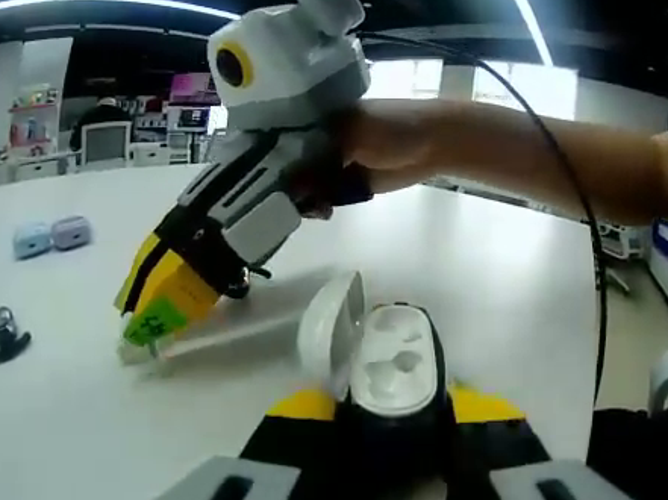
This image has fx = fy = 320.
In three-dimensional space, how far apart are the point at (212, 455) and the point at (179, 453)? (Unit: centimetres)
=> My estimate is 1.3 centimetres.
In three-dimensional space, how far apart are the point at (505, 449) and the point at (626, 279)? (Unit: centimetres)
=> My estimate is 351.4 centimetres.
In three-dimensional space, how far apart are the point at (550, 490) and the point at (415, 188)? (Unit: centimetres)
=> My estimate is 84.3 centimetres.
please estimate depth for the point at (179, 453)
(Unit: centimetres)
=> 8.8 centimetres or so.
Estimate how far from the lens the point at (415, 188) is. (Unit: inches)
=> That's 32.9 inches.
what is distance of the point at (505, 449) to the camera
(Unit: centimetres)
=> Approximately 6.3 centimetres.
